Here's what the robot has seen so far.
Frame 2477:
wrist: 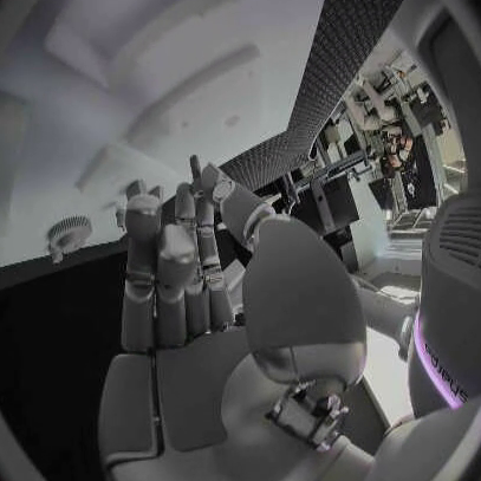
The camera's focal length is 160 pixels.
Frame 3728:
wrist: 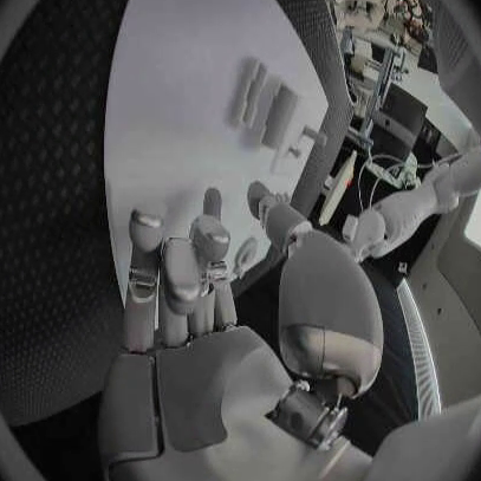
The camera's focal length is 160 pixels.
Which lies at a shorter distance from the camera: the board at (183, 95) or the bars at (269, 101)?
board
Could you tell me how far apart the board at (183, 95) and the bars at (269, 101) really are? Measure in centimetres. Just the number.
10.9
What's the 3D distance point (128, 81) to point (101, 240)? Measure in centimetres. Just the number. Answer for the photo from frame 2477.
27.9
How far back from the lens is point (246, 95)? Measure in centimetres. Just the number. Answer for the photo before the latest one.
12.0
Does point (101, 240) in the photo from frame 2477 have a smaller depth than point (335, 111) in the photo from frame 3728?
yes
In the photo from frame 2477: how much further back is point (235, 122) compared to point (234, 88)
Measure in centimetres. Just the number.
4.7
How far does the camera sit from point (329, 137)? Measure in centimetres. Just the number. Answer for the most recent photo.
39.6
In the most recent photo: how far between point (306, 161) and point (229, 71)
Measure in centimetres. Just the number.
29.7
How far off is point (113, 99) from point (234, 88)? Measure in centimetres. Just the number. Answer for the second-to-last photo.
8.9
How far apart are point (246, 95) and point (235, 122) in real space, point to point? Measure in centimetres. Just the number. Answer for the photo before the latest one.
3.4
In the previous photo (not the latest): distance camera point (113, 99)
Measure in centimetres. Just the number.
6.1
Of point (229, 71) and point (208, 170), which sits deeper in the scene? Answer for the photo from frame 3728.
point (208, 170)
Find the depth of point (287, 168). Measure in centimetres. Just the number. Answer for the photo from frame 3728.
28.6
